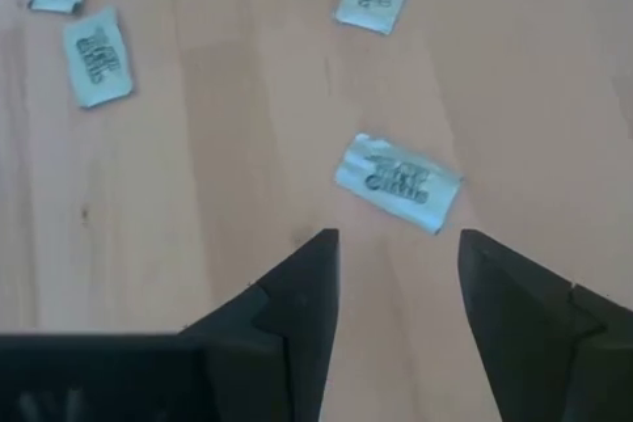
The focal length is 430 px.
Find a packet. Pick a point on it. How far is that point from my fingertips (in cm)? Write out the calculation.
Where the fingertips would meet: at (396, 258), depth ~ 10.9 cm
Packet: at (393, 180), depth ~ 22.6 cm
Ahead = object depth - fingertip depth = 22.6 - 10.9 = 11.7 cm
Right of the fingertips ~ 1.0 cm
Down from the fingertips ~ -2.2 cm
Straight-line distance = sqrt(ahead**2 + right**2 + down**2) = sqrt(11.7**2 + 1.0**2 + (-2.2)**2) = 11.9 cm
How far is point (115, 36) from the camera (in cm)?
25.1
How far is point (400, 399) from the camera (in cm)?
20.5
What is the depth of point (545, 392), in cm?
6.7
